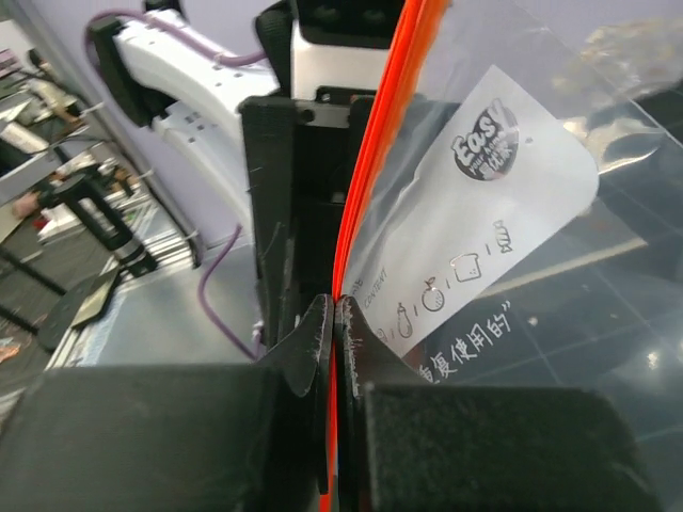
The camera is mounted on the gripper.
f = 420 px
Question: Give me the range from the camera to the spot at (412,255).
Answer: 15.9 cm or so.

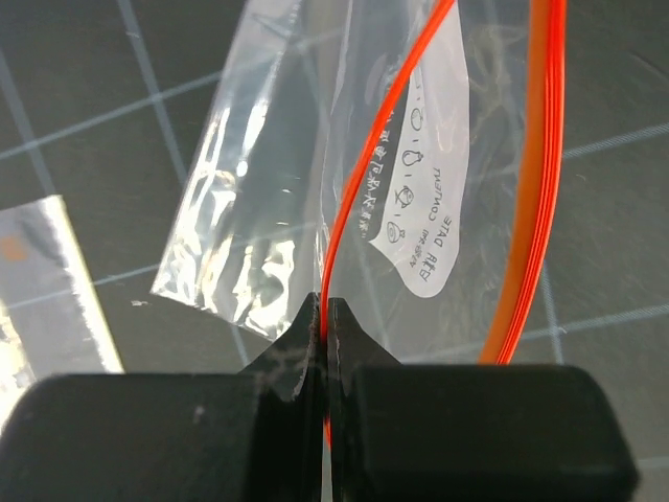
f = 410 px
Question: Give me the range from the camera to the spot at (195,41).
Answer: 25.7 cm or so.

